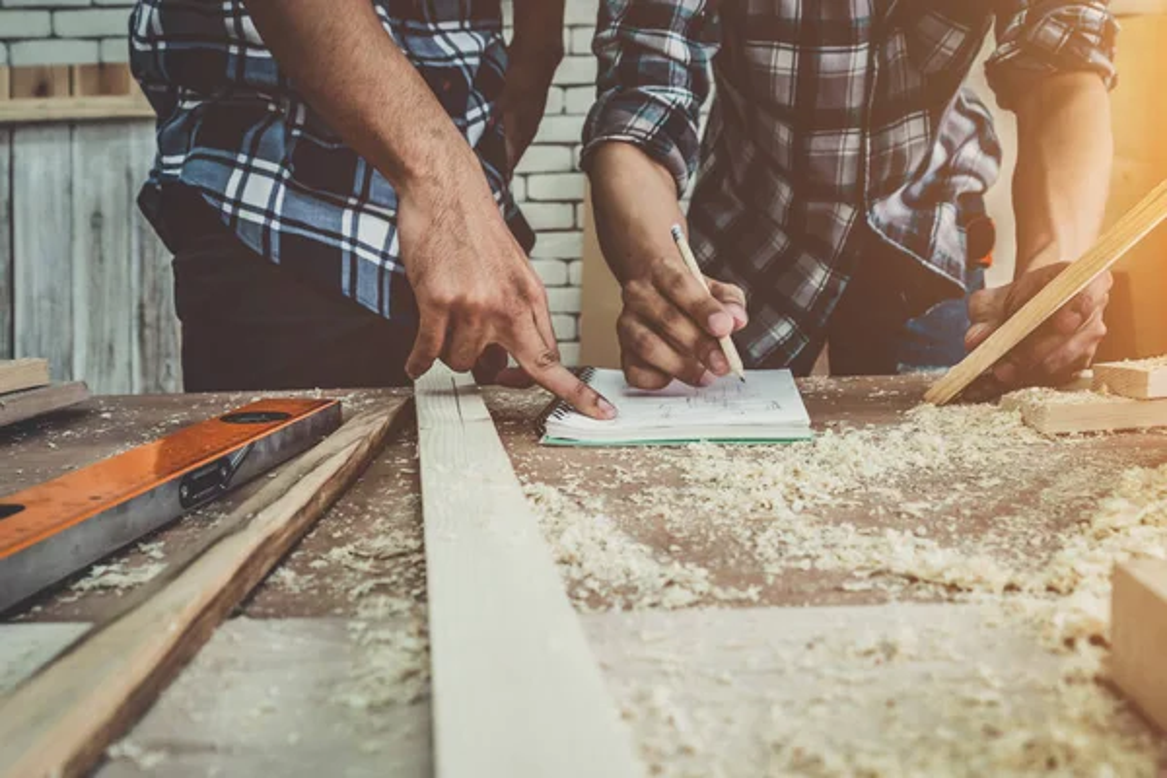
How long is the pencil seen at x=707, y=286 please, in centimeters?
13.2 centimeters
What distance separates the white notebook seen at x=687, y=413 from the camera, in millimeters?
868 millimeters
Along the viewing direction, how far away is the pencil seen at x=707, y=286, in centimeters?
95.5 centimeters
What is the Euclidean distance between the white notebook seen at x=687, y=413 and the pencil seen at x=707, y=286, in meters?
0.134 meters
